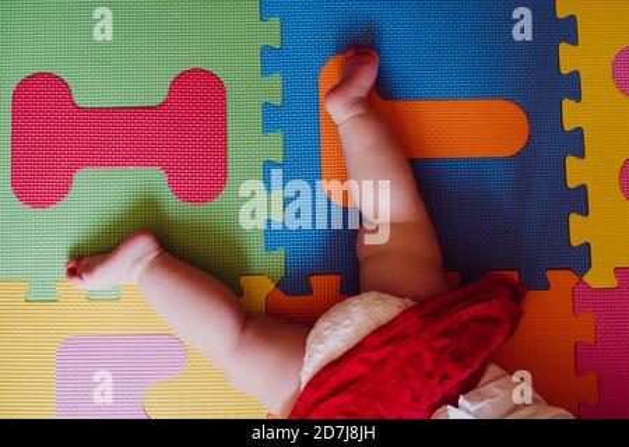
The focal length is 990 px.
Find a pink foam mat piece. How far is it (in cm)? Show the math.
Location: (118, 138)
Edges: (11, 141), (224, 136)
Size in pixels = √((224 − 11)² + (141 − 136)²) = 213 px
Actual size ≈ 21.0 cm
Distance = focal length × actual size ÷ size in pixels = 990 × 21.0 ÷ 213 = 97.6 cm
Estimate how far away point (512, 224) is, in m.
0.979
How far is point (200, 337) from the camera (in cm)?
92.1
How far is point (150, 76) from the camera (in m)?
0.980
